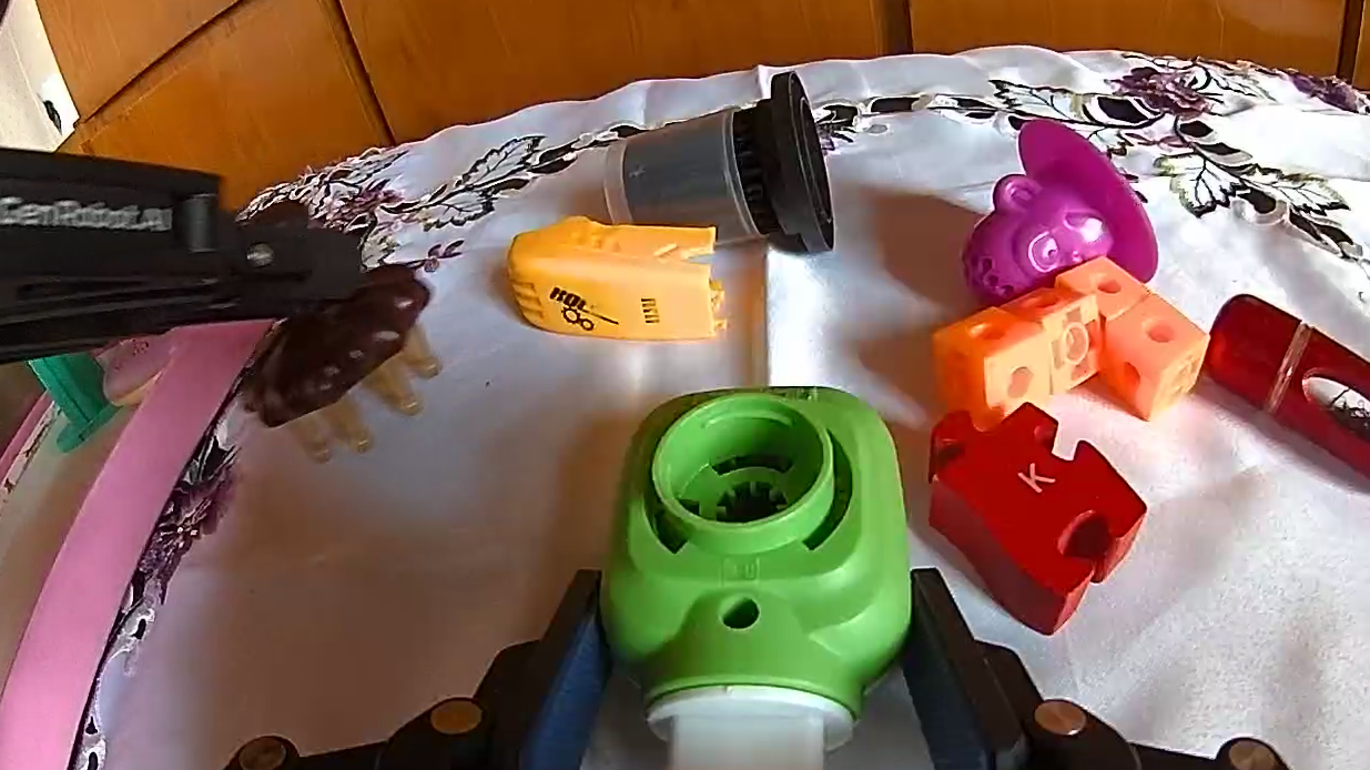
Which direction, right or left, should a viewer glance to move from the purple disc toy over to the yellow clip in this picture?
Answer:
left
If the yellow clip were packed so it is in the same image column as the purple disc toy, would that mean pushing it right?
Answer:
yes
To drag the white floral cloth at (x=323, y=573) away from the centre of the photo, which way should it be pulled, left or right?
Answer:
left
